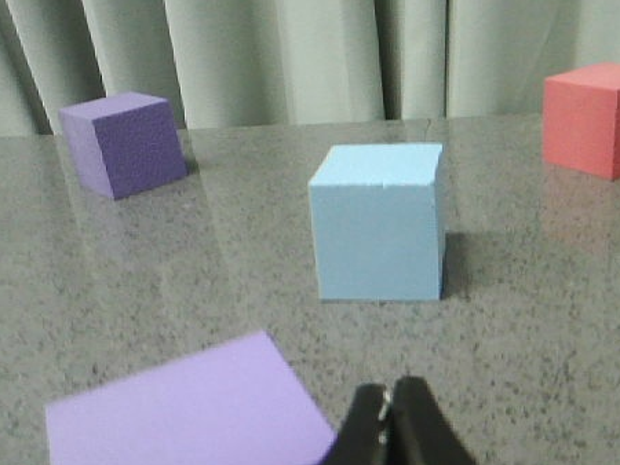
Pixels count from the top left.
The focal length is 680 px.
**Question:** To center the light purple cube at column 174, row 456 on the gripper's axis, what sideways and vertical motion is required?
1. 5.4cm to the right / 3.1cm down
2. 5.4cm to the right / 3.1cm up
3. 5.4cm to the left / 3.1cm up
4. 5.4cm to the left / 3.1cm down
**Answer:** 4

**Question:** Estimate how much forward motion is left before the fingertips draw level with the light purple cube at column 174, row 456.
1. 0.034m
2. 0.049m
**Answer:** 1

